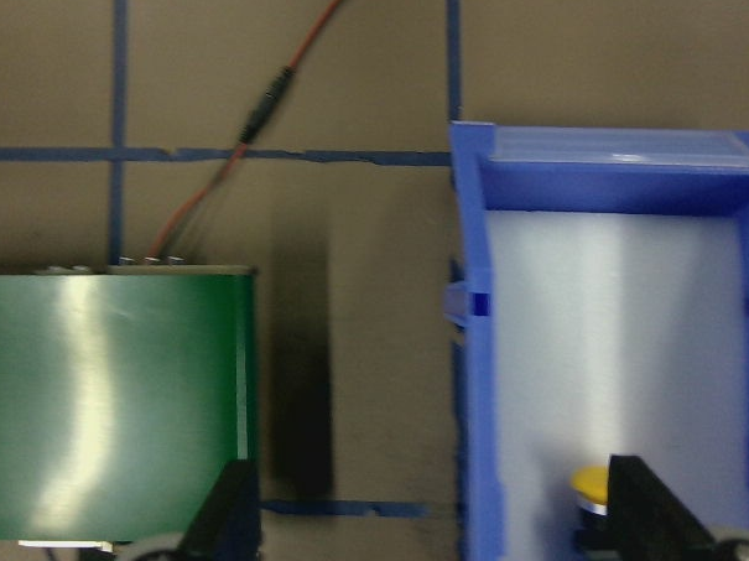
### Would the blue plastic bin at (x=625, y=171) mostly fit inside a crop of the image's right half?
yes

### Counting pixel rows from the top of the image, which of the white foam or the yellow button at (x=589, y=481) has the higher row index?
the yellow button

### If this image were a map with north pointing down, which of the white foam or the yellow button at (x=589, y=481) would lie further north?
the yellow button

### To get the yellow button at (x=589, y=481) more centred, should the arm rotate the camera a bit right?
yes

